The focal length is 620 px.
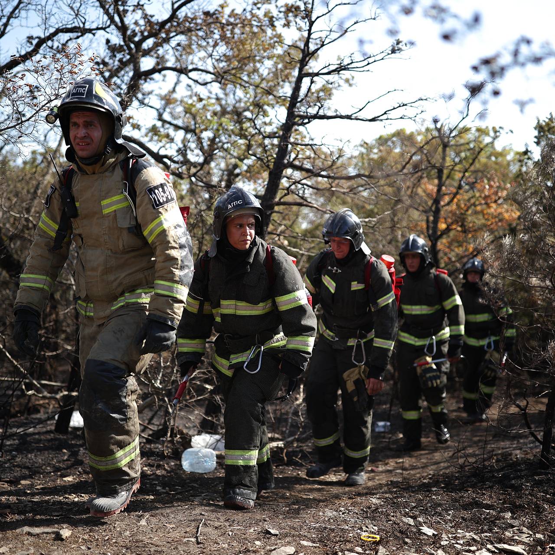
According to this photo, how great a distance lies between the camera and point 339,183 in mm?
6691

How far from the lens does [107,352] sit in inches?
134

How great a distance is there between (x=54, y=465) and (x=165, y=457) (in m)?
0.95

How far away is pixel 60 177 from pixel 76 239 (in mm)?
405

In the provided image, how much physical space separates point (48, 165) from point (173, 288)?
478cm

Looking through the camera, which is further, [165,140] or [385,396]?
[385,396]

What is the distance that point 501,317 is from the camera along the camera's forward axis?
22.5 feet

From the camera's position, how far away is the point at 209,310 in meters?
4.30

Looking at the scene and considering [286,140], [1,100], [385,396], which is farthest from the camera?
[385,396]

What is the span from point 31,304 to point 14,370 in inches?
66.9

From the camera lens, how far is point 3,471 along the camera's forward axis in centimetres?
491

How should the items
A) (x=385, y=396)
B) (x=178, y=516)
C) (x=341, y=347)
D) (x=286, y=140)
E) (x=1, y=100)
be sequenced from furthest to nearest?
(x=385, y=396)
(x=286, y=140)
(x=341, y=347)
(x=1, y=100)
(x=178, y=516)

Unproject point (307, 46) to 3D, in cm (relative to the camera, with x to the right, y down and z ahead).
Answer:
(31, -240, 643)

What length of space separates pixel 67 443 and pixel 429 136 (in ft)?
19.5

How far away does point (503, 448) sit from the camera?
579 cm

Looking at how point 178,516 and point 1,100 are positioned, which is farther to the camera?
point 1,100

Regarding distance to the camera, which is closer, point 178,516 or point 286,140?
point 178,516

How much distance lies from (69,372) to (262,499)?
5516 mm

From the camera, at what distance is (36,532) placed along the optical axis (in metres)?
3.24

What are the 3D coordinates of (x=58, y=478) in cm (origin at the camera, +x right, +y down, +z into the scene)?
(-175, 160, 495)

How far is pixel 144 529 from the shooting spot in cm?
337

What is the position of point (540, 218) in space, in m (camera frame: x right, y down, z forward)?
(2.09, -0.47, 4.92)

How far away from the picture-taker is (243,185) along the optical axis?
7520mm
